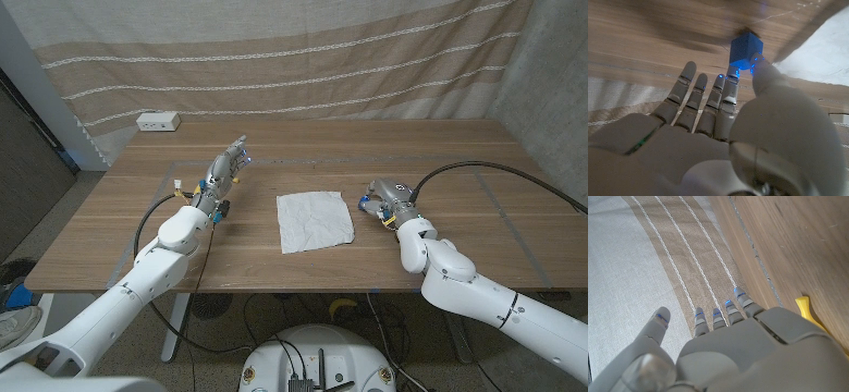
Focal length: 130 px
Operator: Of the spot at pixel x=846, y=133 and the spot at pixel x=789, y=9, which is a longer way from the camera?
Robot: The spot at pixel x=846, y=133
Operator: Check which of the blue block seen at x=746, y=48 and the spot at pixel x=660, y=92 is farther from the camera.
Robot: The spot at pixel x=660, y=92
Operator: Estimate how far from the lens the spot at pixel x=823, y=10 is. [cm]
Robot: 10.8 cm
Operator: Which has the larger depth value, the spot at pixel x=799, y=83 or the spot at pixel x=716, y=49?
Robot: The spot at pixel x=799, y=83
